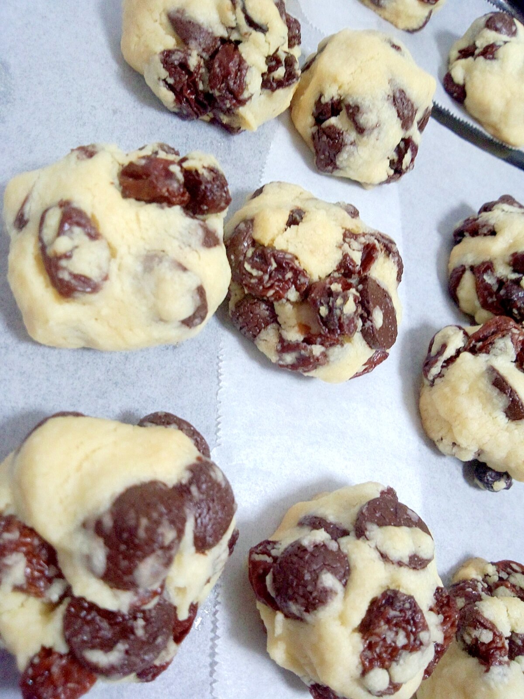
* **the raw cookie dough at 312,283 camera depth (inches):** 7.2
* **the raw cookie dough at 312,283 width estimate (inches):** 1.4
